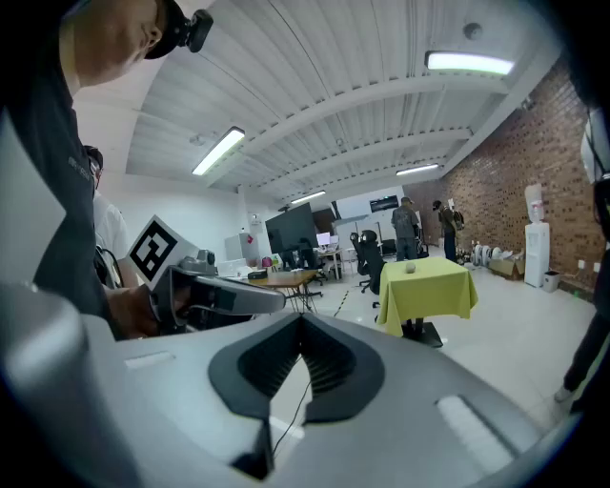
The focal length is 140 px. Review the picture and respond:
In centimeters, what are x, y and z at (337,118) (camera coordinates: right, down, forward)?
(50.8, -194.0, 180.7)

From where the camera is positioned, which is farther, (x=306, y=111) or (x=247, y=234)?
(x=247, y=234)

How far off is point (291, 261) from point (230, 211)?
81.25 inches

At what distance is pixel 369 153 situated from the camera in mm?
2624

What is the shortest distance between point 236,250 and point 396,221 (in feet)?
10.84

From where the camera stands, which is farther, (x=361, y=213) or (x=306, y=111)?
(x=361, y=213)

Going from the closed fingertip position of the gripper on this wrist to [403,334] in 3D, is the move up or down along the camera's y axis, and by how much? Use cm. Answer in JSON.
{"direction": "down", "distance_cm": 87.3}

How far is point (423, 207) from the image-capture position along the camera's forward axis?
17.466 feet

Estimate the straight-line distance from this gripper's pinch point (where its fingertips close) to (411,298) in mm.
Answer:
1113

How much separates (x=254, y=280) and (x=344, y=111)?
107.92 inches

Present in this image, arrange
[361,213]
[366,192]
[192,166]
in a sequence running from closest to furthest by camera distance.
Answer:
[192,166] < [366,192] < [361,213]

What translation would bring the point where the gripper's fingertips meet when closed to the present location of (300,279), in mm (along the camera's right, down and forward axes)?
(-44, 354, 1443)

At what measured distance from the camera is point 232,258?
285.3cm

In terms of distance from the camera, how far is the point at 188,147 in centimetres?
164.9

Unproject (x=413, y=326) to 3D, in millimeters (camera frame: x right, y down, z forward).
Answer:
(1136, 883, 1179)

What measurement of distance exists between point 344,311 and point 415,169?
3848 mm

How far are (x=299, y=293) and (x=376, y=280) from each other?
1.57 metres

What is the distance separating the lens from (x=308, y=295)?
2.63 metres

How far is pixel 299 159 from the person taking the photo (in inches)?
115.18

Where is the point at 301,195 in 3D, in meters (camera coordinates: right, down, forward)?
(-0.131, -1.682, 5.001)

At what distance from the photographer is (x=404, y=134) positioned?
2166mm

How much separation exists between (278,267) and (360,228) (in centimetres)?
378.0

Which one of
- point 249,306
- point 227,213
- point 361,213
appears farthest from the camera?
point 361,213

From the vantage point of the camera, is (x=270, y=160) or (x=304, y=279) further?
(x=270, y=160)

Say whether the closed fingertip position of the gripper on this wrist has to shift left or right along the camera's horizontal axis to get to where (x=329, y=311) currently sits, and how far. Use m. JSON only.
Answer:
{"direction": "right", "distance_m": 0.377}

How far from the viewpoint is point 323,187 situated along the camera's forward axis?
4.68 metres

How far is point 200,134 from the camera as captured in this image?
1.52m
